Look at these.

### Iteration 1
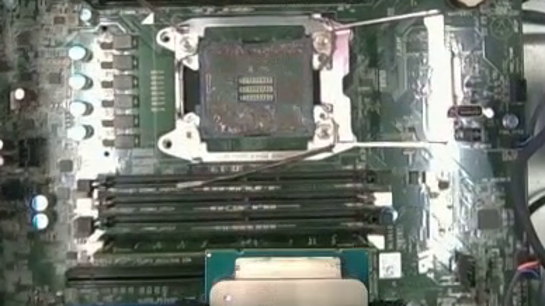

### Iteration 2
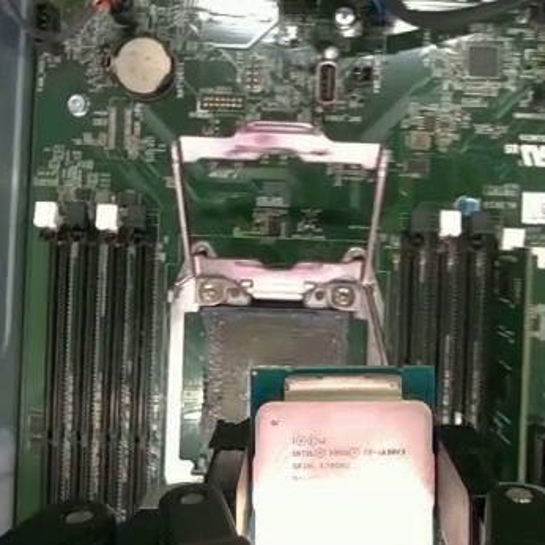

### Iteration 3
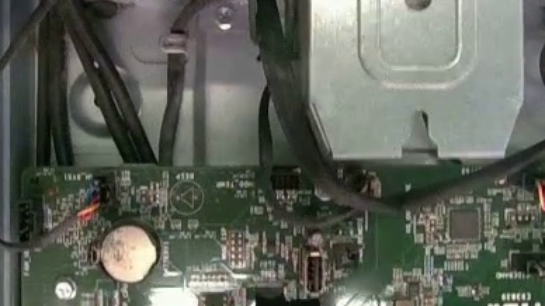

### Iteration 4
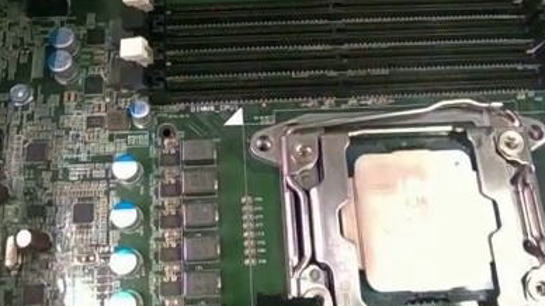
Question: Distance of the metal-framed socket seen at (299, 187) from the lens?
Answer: Depth: 0.181 m.

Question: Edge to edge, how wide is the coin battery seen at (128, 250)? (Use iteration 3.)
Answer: Just about 0.022 m.

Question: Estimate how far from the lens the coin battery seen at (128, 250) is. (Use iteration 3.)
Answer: The camera is 0.198 m from the coin battery seen at (128, 250).

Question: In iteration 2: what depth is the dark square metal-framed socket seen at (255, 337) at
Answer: About 0.223 m from the camera.

